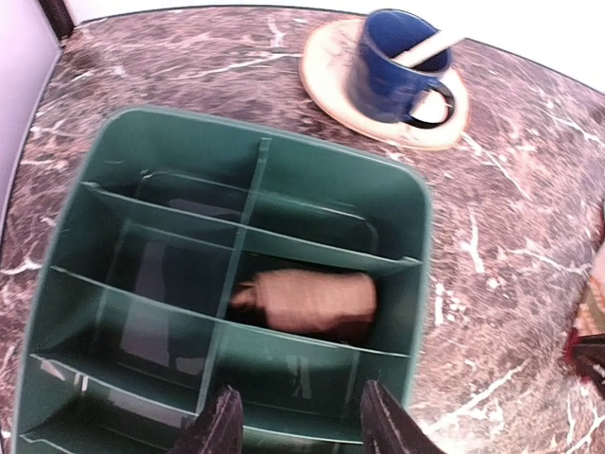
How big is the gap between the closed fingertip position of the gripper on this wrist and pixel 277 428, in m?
0.10

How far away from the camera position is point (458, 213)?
302 millimetres

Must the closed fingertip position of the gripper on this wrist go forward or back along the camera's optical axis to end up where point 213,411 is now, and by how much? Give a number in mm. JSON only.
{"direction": "back", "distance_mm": 19}

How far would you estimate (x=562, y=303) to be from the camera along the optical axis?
288 mm

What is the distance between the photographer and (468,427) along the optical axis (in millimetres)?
236

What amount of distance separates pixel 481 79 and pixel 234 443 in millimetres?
496

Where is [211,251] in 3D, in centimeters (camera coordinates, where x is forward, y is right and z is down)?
(25.9, -6.8, 1.9)

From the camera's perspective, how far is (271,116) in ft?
1.01

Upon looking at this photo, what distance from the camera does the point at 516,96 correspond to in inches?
15.08

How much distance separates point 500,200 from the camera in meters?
0.32

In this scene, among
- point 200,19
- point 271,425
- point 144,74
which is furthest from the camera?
point 200,19

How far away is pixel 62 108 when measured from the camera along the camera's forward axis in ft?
0.94

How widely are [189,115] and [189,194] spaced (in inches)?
3.33

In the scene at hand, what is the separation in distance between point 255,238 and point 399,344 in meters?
0.12

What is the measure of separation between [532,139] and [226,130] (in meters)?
0.41

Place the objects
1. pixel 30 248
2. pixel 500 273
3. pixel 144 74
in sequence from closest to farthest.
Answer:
pixel 30 248
pixel 500 273
pixel 144 74

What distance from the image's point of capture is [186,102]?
0.994ft

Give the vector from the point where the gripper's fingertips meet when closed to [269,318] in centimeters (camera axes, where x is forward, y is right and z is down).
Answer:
(11.7, -1.8, 0.7)

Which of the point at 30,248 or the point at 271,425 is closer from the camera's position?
the point at 271,425

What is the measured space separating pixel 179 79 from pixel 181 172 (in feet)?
0.40

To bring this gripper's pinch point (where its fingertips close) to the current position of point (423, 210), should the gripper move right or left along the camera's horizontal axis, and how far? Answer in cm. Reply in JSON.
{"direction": "right", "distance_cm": 8.5}

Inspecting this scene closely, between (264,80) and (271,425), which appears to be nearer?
(271,425)

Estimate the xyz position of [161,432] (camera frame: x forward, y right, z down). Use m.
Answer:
(0.208, -0.106, 0.162)

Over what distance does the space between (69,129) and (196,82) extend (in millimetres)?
148

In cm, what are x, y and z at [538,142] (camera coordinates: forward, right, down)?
(35.9, 34.5, -12.2)

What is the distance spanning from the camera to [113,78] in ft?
1.00

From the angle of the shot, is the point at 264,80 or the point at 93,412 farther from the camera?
the point at 264,80
